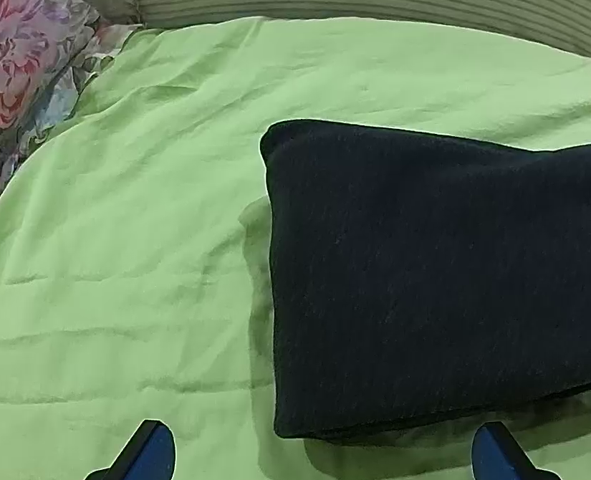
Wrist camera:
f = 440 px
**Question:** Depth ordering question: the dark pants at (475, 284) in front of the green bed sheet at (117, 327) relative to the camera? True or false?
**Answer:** True

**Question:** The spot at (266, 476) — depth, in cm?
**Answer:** Roughly 17.3 cm from the viewpoint.

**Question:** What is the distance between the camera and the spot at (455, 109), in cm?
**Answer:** Estimated at 31.4 cm.

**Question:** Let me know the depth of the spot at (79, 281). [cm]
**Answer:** About 24.5 cm.

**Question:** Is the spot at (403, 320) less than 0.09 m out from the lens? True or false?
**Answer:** False

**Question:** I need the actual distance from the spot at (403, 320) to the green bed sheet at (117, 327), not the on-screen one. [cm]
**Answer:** 15.3 cm or so.

